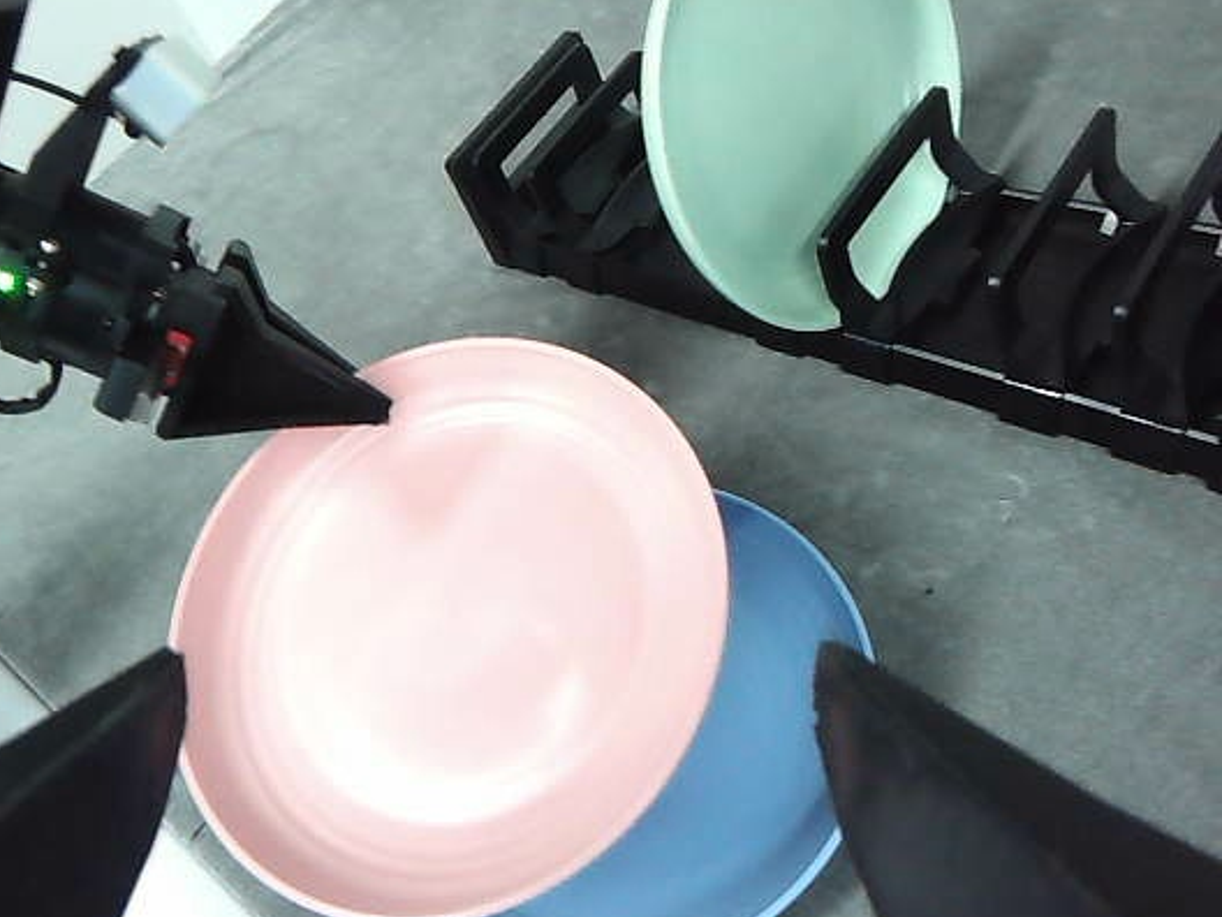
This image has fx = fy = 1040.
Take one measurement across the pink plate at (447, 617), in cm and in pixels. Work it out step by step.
Real span ≈ 20.1 cm
Opposite edges: (203, 809), (698, 463)
Apparent span = sqrt((698 - 203)^2 + (809 - 463)^2) = 604 px
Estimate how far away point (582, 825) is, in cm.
32.0
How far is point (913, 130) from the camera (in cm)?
46.9
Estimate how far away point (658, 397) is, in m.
0.527
